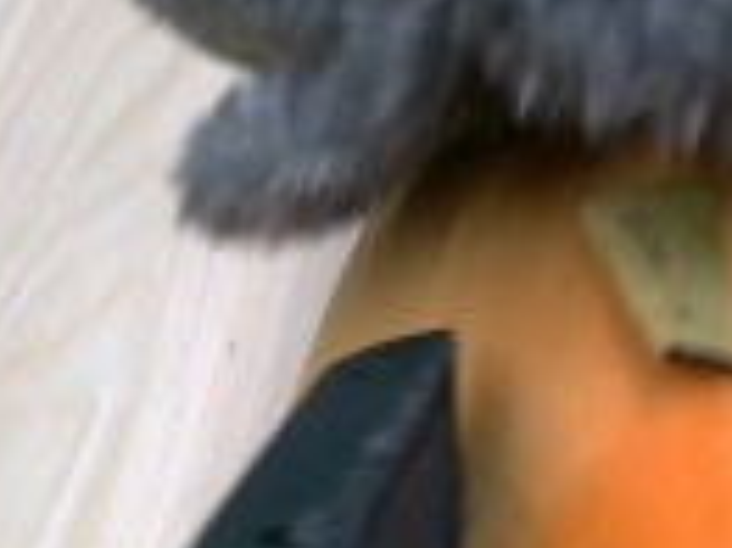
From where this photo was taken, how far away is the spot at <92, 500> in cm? 24.1 cm.
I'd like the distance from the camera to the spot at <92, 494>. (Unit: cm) 24.2 cm.
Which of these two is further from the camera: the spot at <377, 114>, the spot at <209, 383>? The spot at <209, 383>.
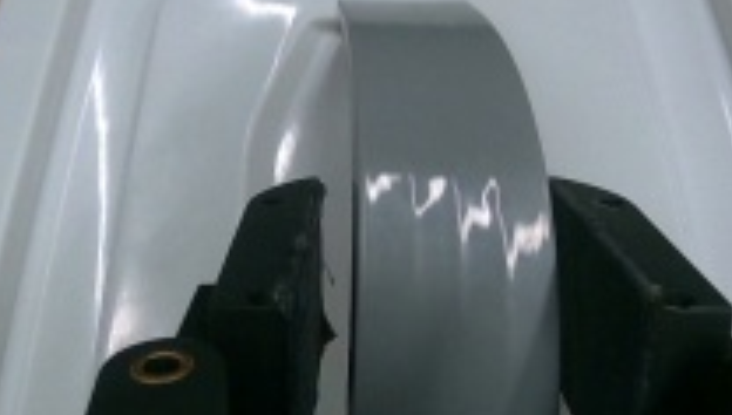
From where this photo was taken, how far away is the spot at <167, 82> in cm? 20.2 cm.
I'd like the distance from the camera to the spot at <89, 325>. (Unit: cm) 17.4 cm.
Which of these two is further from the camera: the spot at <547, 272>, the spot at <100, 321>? The spot at <100, 321>.
